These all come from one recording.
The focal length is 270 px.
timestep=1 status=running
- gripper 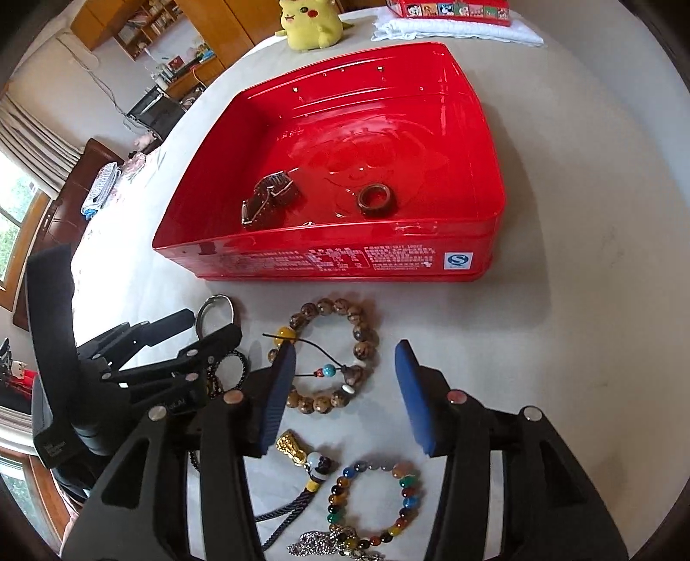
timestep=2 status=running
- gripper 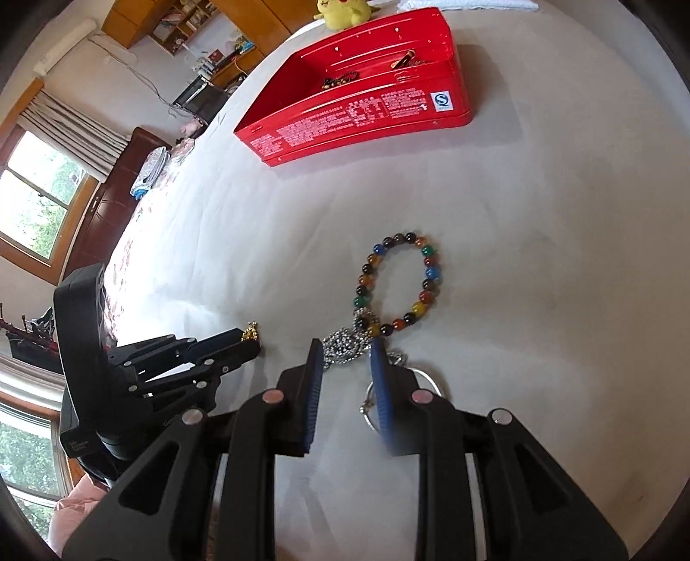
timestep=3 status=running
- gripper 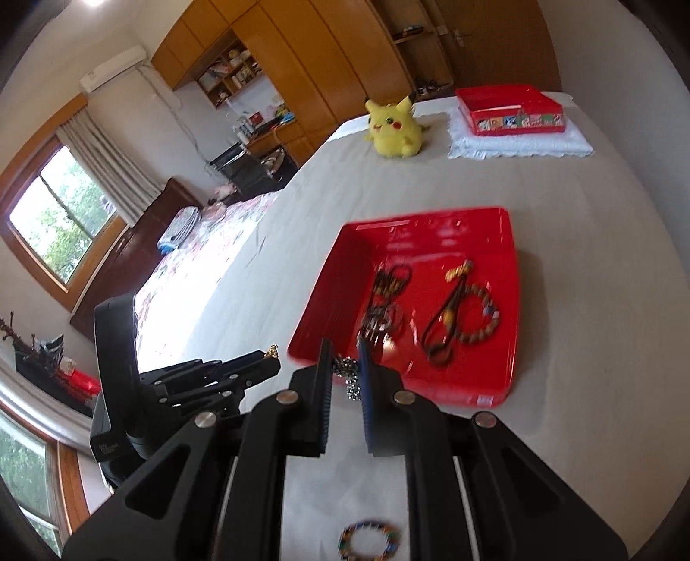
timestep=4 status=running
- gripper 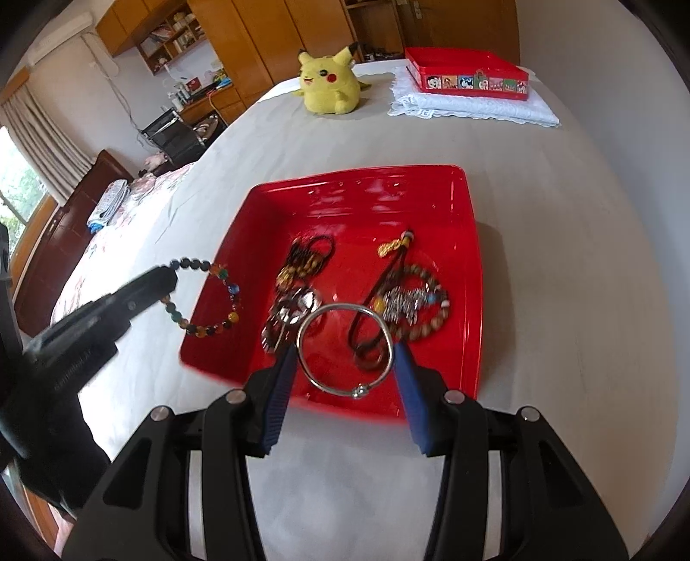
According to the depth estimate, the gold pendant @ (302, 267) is 29.3 cm from the camera.
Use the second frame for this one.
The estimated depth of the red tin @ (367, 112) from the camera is 19.9 cm.
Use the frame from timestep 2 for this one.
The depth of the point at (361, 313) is 17.0 cm.
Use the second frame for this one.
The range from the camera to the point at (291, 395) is 8.1 cm.
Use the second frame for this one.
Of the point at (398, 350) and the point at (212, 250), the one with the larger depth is the point at (212, 250).
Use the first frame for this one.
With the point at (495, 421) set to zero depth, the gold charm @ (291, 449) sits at 8.5 cm.
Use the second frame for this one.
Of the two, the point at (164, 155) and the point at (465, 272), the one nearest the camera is the point at (465, 272).
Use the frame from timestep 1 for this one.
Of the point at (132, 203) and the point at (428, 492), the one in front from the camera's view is the point at (428, 492).
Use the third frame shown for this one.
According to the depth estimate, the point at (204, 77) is 214.4 cm from the camera.
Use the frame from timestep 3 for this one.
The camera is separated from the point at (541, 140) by 38.6 cm.
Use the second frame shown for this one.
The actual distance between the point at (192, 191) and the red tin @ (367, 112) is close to 38.7 cm.
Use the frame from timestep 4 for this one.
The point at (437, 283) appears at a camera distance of 23.9 cm.
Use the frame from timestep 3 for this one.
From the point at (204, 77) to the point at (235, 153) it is 156.8 cm.
